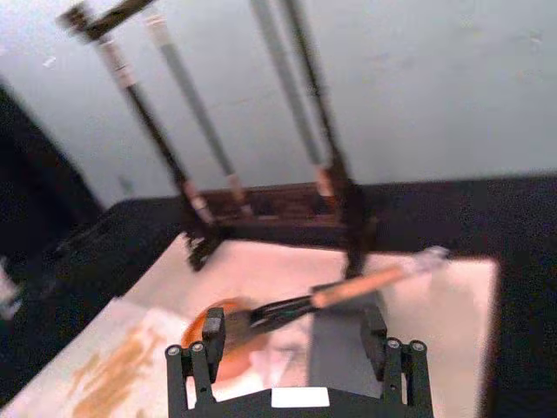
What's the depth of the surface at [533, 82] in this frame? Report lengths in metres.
0.363 metres
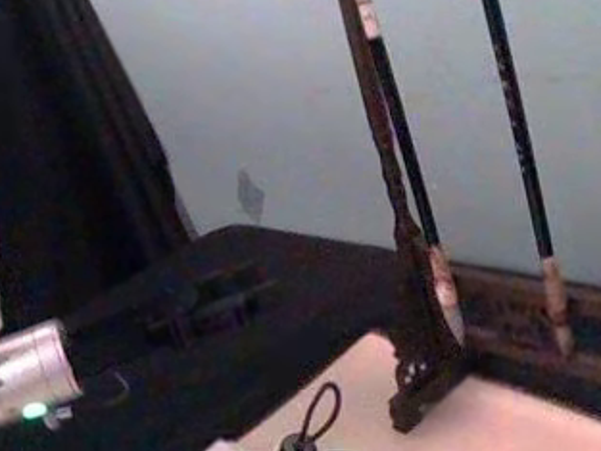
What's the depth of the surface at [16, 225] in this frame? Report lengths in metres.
1.037 metres
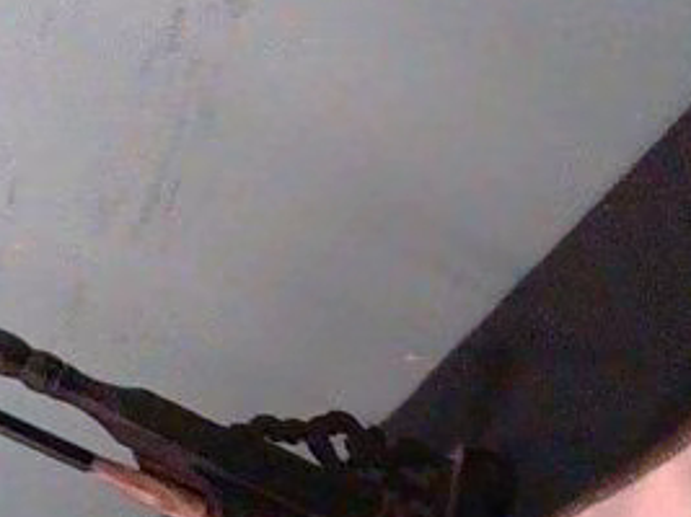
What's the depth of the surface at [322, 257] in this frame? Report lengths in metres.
0.484 metres
